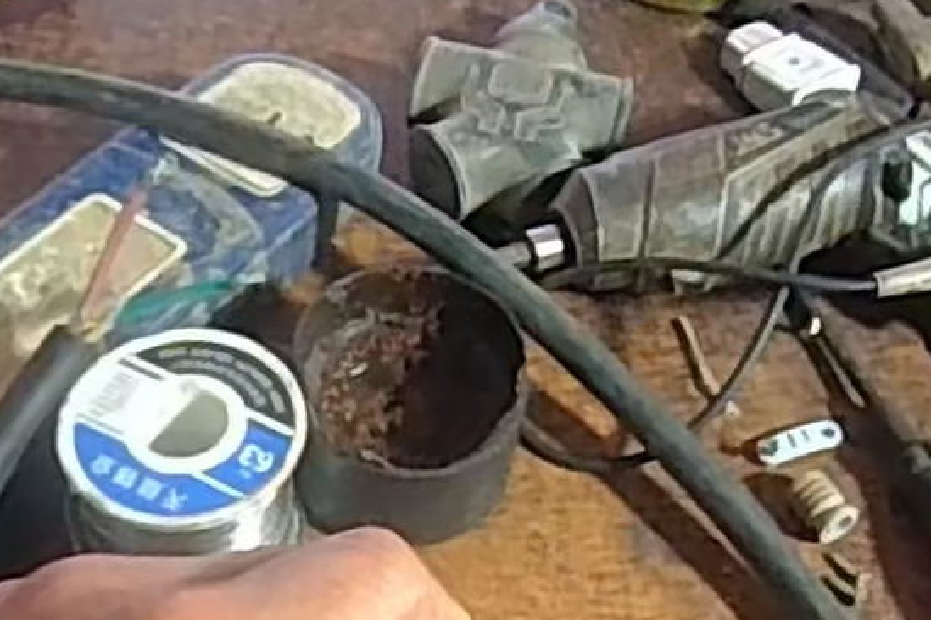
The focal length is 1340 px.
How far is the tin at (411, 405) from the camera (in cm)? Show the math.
Edge pixels: (413, 267), (415, 544)
Physical span ≈ 7.0 cm
Span in pixels = √((415 − 413)² + (544 − 267)²) = 277 px
Distance = focal length × physical span / span in pixels = 1340 × 7.0 / 277 = 33.9 cm
